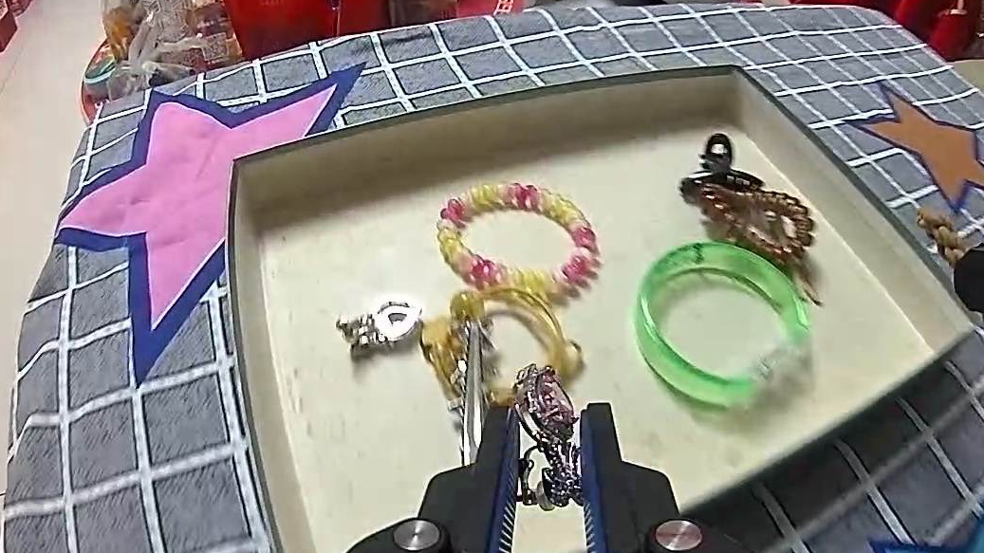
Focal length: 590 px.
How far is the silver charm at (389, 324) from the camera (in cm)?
24.2
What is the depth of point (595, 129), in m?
0.32
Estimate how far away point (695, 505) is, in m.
0.16
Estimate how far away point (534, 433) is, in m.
0.12
